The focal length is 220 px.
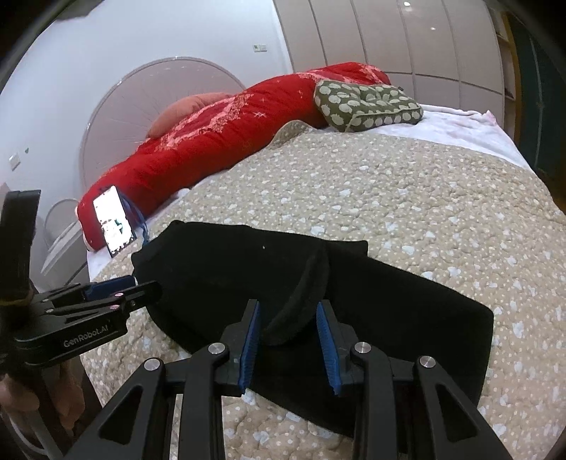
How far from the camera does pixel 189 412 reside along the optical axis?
0.045 m

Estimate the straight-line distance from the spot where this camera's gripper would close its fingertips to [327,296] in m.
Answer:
0.039

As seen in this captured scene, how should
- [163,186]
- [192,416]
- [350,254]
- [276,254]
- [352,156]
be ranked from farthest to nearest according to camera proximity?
[163,186], [352,156], [276,254], [350,254], [192,416]

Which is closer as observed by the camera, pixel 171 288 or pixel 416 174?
pixel 171 288

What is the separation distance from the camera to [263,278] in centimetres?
19.7

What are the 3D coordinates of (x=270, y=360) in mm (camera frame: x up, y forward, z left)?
(-79, 143, 10)

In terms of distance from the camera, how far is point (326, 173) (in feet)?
1.242

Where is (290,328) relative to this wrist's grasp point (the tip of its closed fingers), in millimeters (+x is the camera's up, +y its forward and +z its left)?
(-18, 17, -3)

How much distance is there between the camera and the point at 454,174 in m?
0.292

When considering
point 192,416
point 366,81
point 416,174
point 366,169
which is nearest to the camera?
point 192,416

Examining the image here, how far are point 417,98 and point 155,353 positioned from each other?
2.236 meters

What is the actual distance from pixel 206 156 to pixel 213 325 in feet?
1.468

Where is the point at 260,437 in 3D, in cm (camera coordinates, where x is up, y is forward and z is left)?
(-13.5, 11.5, 1.7)

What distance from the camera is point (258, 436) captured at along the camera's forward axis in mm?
115

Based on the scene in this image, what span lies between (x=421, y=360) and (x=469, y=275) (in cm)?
17.2

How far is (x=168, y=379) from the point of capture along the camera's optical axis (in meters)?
0.061

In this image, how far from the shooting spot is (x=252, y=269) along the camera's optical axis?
207 millimetres

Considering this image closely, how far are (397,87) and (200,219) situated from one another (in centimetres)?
90.1

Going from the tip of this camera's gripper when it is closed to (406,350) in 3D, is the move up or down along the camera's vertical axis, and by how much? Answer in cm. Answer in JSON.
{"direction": "down", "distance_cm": 2.8}

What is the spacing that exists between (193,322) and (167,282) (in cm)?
7.2

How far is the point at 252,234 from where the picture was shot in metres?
0.247

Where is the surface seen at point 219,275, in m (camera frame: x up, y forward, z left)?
(-0.024, 0.212, 0.065)

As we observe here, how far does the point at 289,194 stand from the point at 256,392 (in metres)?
0.293

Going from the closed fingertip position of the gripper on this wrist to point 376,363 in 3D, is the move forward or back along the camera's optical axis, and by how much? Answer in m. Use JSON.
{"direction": "back", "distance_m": 0.064}

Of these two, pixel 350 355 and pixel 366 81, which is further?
pixel 366 81

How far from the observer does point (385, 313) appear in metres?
0.131

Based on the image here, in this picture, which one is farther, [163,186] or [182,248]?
[163,186]
